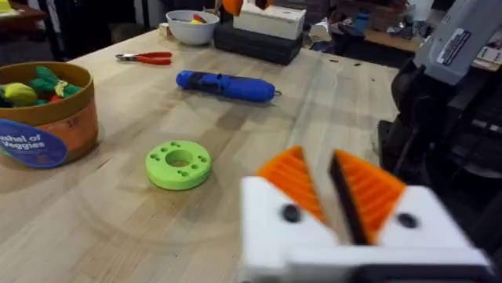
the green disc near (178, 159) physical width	8 cm
